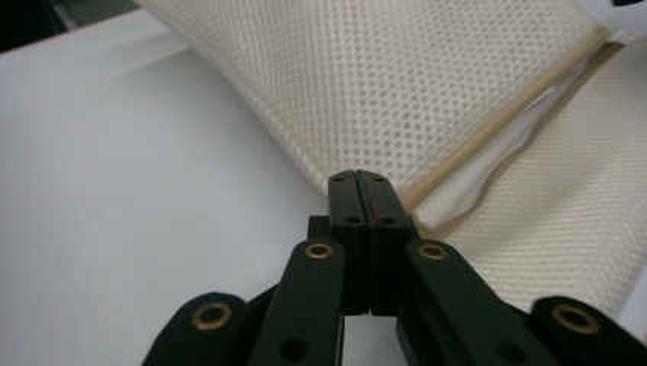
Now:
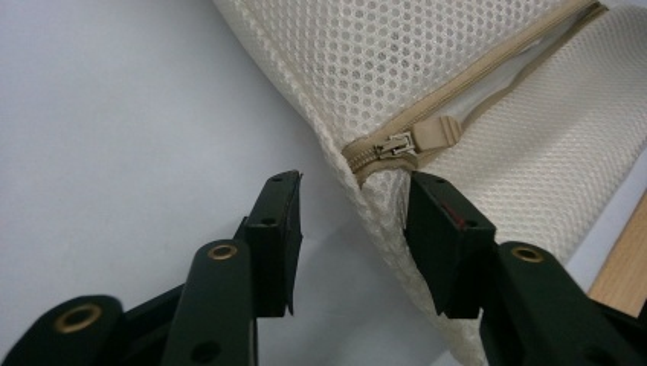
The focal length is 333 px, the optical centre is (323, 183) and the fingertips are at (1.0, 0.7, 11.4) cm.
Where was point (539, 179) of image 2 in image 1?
[568, 234]
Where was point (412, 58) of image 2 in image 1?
[423, 132]
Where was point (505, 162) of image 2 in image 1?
[531, 221]
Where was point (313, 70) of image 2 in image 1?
[330, 153]
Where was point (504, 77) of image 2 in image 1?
[519, 133]
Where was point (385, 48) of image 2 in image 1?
[398, 127]
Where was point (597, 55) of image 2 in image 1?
[617, 96]
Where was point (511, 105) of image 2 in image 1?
[531, 162]
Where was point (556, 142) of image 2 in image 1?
[583, 194]
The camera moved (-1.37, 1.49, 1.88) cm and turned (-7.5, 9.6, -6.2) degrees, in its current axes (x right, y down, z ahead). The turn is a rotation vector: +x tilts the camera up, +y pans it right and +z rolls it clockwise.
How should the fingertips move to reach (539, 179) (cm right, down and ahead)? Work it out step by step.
Match in image 1: (568, 234)
Lens distortion: small
Corrected for the turn = (568, 234) rotated by (7.5, -9.6, 6.2) degrees = (484, 208)
Parallax in x = 484 - 539 = -55 px
Pixels from centre = 484 - 323 = 161 px
Depth = (focal length * move right - pixels from centre * move ahead) / parallax = (333 * (-1.37) - 161 * 1.88) / (-55) = (-456.21 - 302.68) / (-55) = -758.89 / (-55) = 13.8 cm
Right of the camera = (x - centre x) * depth / focal length = (539 - 323) * 13.8 / 333 = 9.0 cm
Down from the camera = (y - centre y) * depth / focal length = (179 - 183) * 13.8 / 333 = -0.2 cm
Offset = (right, down, depth) - fingertips = (9.0, -0.2, 13.8) - (1.0, 0.7, 11.4) = (8.0, -0.9, 2.4) cm
Between the fingers? no
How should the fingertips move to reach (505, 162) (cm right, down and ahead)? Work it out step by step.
Match in image 1: (531, 221)
Lens distortion: small
Corrected for the turn = (531, 221) rotated by (7.5, -9.6, 6.2) degrees = (456, 193)
Parallax in x = 456 - 505 = -49 px
Pixels from centre = 456 - 323 = 133 px
Depth = (focal length * move right - pixels from centre * move ahead) / parallax = (333 * (-1.37) - 133 * 1.88) / (-49) = (-456.21 - 250.04) / (-49) = -706.25 / (-49) = 14.4 cm
Right of the camera = (x - centre x) * depth / focal length = (505 - 323) * 14.4 / 333 = 7.9 cm
Down from the camera = (y - centre y) * depth / focal length = (162 - 183) * 14.4 / 333 = -0.9 cm
Offset = (right, down, depth) - fingertips = (7.9, -0.9, 14.4) - (1.0, 0.7, 11.4) = (6.9, -1.6, 3.0) cm
Between the fingers? no
